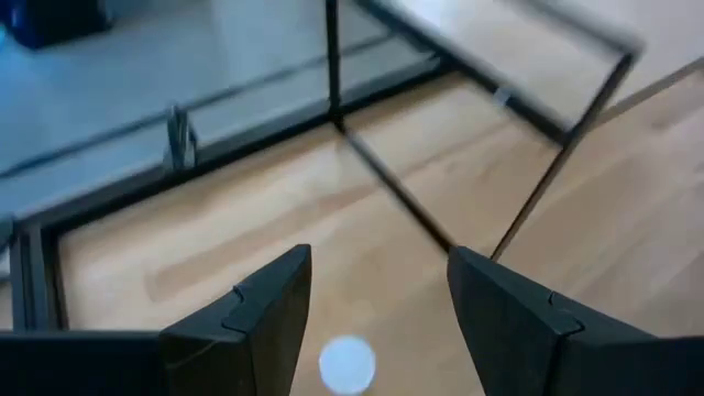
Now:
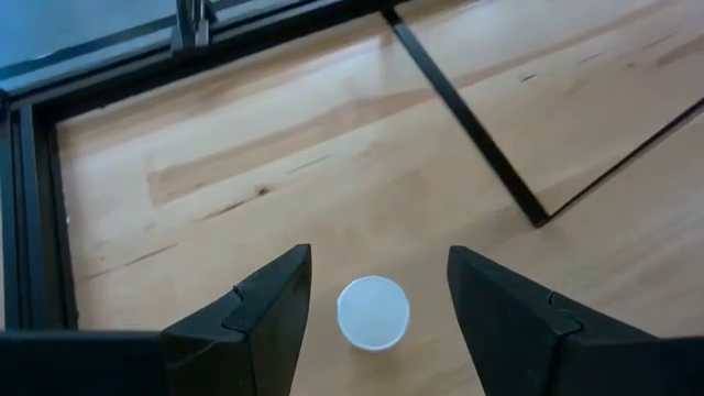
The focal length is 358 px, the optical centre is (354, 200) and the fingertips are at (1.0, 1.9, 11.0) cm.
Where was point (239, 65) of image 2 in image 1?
[219, 177]
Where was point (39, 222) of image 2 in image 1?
[46, 325]
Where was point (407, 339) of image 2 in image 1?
[379, 387]
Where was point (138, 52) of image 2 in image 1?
[134, 173]
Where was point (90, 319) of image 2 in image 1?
out of view
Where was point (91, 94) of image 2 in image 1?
[92, 212]
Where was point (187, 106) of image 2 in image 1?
[175, 215]
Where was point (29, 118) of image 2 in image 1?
[37, 238]
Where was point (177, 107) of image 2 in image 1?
[166, 216]
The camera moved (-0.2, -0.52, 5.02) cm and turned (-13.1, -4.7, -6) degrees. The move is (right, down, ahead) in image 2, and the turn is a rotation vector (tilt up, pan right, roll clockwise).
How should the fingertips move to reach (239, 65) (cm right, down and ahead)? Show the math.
In image 1: (219, 177)
Lens distortion: small
Corrected for the turn = (219, 177) rotated by (13.1, 4.7, 6) degrees = (254, 81)
Shift in y = 81 - 65 = 16 px
Pixels from centre = 81 - 200 = -119 px
Depth = (focal length * move down - pixels from centre * move ahead) / shift = (358 * (-0.52) - (-119) * 5.02) / 16 = (-186.16 - (-597.38)) / 16 = 411.22 / 16 = 25.7 cm
Right of the camera = (x - centre x) * depth / focal length = (239 - 354) * 25.7 / 358 = -8.3 cm
Down from the camera = (y - centre y) * depth / focal length = (65 - 200) * 25.7 / 358 = -9.7 cm
From the fingertips = (right, down, depth) - fingertips = (-8.3, -9.7, 25.7) - (1.0, 1.9, 11.0) = (-9.3, -11.6, 14.7) cm
Between the fingers? no
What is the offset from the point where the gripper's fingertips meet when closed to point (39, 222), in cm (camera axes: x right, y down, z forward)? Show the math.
In image 1: (46, 325)
Lens distortion: small
Corrected for the turn = (46, 325) rotated by (13.1, 4.7, 6) degrees = (98, 206)
Shift in x = 98 - 39 = 59 px
Pixels from centre = 98 - 354 = -256 px
Depth = (focal length * move right - pixels from centre * move ahead) / shift = (358 * (-0.2) - (-256) * 5.02) / 59 = (-71.6 - (-1285.12)) / 59 = 1213.52 / 59 = 20.6 cm
Right of the camera ~ -18.4 cm
Down from the camera ~ 1.3 cm
From the fingertips = (right, down, depth) - fingertips = (-18.4, 1.3, 20.6) - (1.0, 1.9, 11.0) = (-19.4, -0.6, 9.6) cm
Between the fingers? no
